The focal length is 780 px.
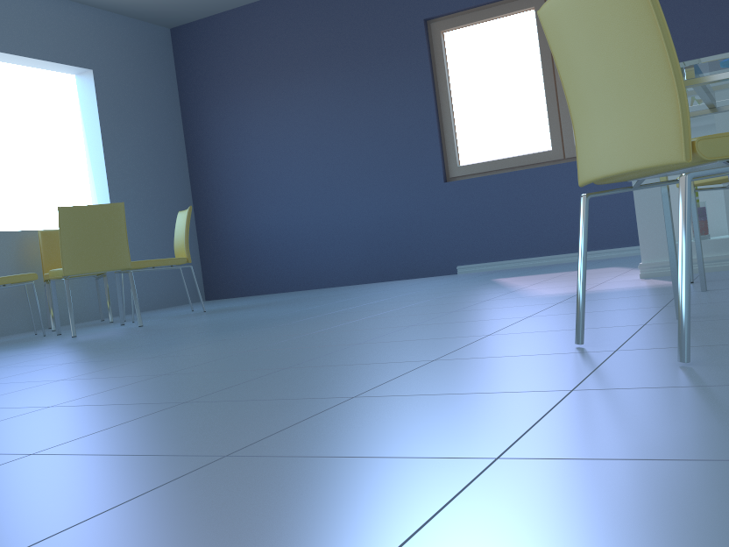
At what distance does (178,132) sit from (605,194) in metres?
6.00

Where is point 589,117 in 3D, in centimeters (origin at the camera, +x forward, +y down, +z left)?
(150, -31, -44)

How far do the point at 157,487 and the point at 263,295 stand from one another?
5741 millimetres

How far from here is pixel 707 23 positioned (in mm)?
4972

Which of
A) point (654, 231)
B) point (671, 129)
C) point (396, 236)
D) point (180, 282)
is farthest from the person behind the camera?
point (180, 282)

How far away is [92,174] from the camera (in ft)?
20.9

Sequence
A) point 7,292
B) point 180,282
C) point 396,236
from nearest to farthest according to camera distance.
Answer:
point 7,292, point 396,236, point 180,282

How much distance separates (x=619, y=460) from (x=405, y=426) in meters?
0.36

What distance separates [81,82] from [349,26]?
220 cm

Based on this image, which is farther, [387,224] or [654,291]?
[387,224]

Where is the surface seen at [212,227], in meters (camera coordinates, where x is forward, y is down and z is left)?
(7.07, -0.42, 1.37)

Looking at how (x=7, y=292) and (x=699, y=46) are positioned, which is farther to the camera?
(x=7, y=292)

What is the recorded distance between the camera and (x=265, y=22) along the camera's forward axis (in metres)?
6.62

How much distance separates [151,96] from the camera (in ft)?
22.4

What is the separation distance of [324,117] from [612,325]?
486cm

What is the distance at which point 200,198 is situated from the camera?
711cm

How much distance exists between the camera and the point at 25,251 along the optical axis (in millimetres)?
5591

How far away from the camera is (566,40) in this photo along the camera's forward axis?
149cm

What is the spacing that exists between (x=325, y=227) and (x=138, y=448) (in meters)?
5.35

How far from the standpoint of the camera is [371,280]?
6.33m

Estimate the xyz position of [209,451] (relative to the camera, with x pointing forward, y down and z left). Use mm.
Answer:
(1108, 250, 217)

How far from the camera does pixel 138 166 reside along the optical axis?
6.62 m

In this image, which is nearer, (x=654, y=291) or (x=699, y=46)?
(x=654, y=291)
